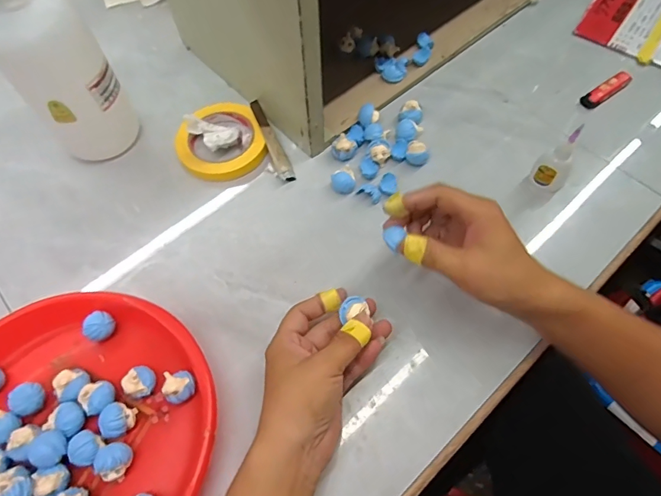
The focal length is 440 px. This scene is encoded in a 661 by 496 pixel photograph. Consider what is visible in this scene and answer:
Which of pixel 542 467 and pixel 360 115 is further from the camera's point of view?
pixel 542 467

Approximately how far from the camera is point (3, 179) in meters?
0.524

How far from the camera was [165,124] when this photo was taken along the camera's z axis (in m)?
0.560

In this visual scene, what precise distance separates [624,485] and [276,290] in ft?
1.591

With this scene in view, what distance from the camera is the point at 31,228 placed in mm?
492

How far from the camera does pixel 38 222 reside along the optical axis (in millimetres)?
496

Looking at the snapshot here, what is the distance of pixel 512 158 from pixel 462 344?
237 millimetres

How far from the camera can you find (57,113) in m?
0.455

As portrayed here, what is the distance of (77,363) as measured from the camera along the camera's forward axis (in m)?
0.415

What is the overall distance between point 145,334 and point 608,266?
1.571 ft

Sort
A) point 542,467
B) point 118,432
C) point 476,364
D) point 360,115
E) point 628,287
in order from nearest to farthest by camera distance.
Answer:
point 118,432
point 476,364
point 360,115
point 542,467
point 628,287

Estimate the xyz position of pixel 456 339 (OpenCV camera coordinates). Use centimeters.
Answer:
(12.0, 8.7, 42.2)

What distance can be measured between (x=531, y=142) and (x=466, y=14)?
22.7cm

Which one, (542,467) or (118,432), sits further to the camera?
(542,467)

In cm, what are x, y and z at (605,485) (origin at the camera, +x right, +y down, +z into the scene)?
(33.8, 29.3, 54.4)

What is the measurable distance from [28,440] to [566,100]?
0.682m

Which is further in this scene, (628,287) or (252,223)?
(628,287)

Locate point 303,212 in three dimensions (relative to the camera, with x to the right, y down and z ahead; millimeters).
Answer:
(-30, -41, 500)

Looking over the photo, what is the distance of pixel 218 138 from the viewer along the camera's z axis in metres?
0.515

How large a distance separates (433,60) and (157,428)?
1.726ft

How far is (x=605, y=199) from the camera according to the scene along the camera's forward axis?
47.8cm

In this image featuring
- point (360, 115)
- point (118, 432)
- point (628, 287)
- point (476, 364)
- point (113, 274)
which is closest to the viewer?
point (118, 432)

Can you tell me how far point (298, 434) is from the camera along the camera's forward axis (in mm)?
313
